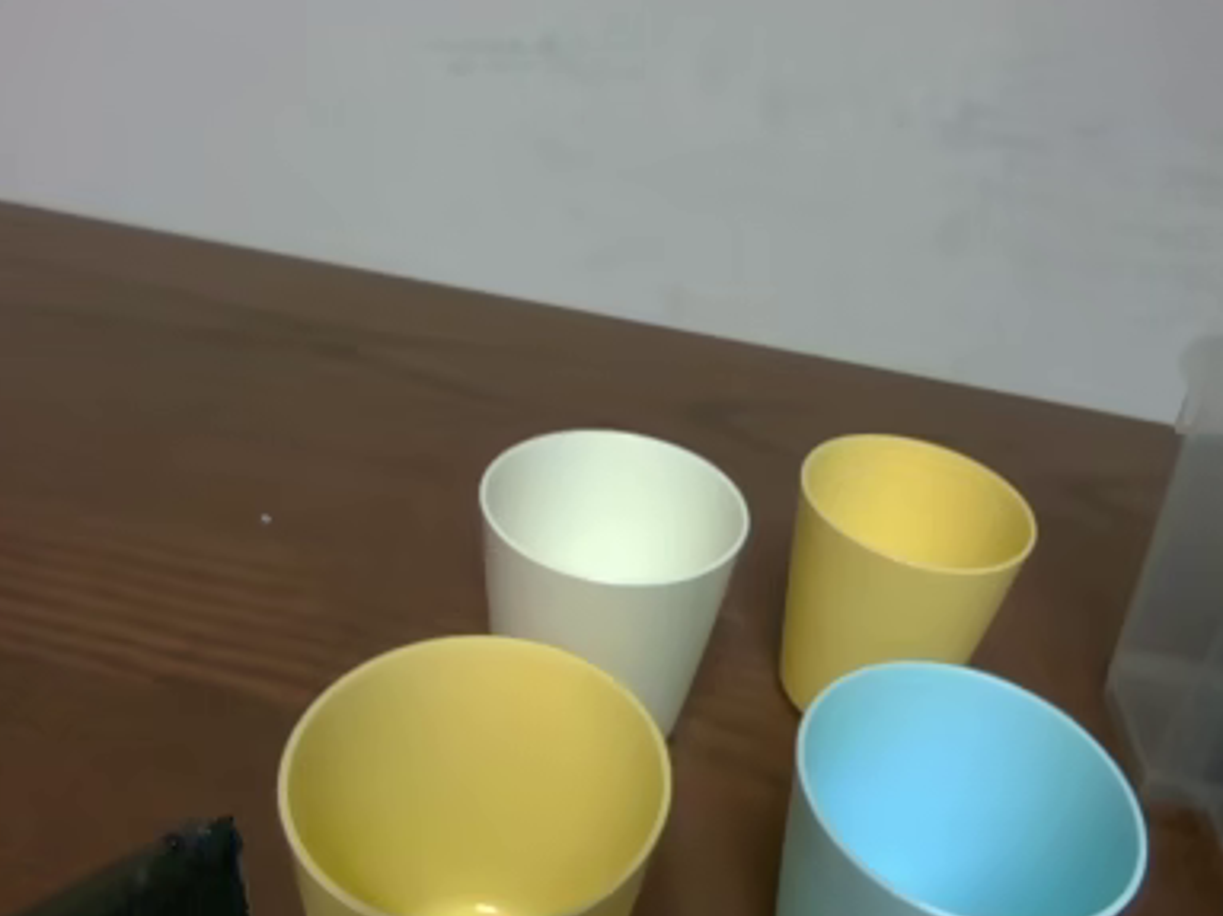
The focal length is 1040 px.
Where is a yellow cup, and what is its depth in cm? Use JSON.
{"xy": [918, 525], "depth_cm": 35.8}
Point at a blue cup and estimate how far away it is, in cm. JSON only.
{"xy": [965, 834], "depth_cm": 27.1}
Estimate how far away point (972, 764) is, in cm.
26.6
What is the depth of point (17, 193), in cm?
60.0
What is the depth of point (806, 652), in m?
0.342
